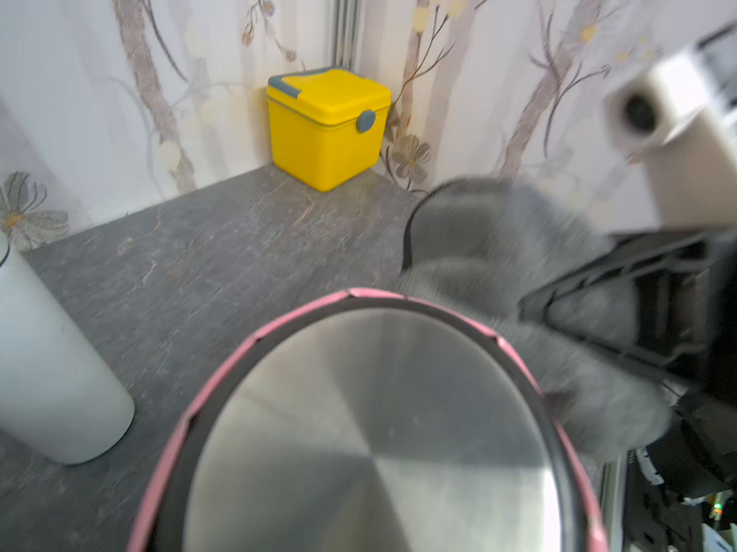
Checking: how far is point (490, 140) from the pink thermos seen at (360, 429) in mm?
650 mm

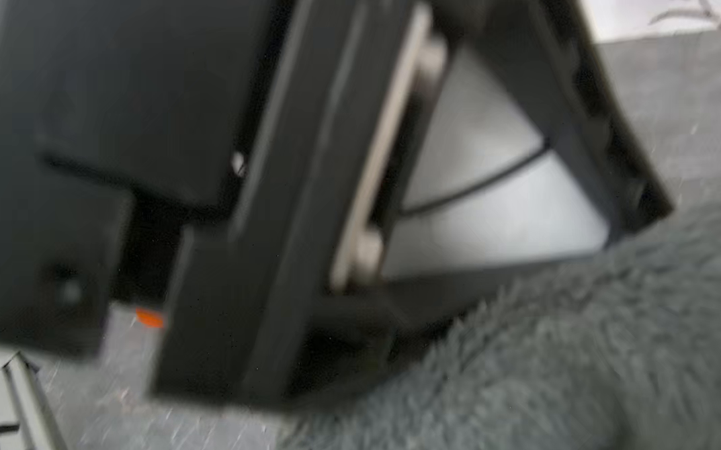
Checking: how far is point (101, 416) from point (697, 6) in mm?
759 mm

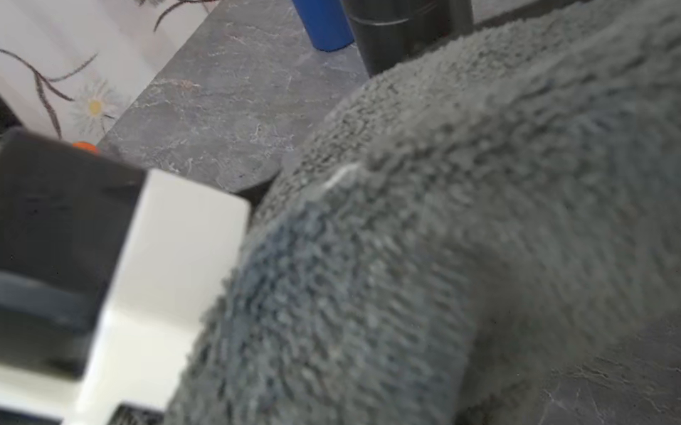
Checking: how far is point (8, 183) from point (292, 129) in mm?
434 mm

